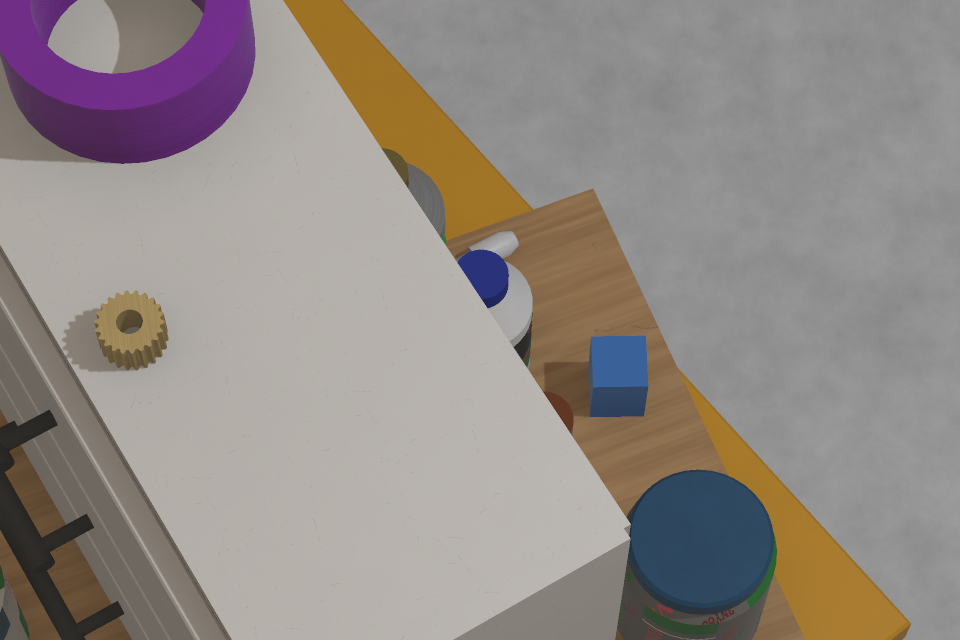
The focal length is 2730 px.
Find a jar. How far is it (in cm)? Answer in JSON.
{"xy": [697, 560], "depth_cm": 143.1}
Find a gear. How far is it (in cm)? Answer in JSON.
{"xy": [128, 317], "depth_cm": 115.7}
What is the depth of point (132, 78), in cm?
116.3
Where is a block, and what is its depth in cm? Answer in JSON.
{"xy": [618, 376], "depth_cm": 154.9}
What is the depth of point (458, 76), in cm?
269.0
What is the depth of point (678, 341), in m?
2.570
